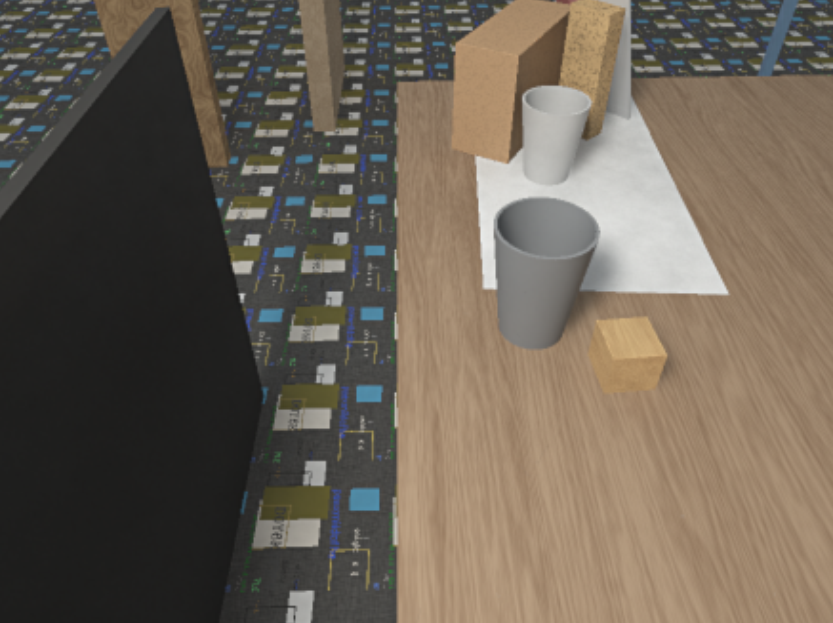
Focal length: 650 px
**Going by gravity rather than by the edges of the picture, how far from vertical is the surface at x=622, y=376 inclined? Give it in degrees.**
about 0 deg

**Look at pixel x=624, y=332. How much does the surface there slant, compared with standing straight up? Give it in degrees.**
about 90 deg

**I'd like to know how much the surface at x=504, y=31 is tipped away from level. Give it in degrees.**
about 0 deg

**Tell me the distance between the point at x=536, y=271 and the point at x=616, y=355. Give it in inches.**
about 3.6 inches

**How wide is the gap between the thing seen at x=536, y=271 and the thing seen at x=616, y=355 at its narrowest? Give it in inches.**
about 0.9 inches

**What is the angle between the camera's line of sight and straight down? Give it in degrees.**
about 46 deg

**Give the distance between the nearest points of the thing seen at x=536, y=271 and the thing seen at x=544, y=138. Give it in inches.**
about 7.4 inches

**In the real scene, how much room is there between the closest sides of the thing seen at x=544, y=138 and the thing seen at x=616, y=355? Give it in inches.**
about 10.3 inches

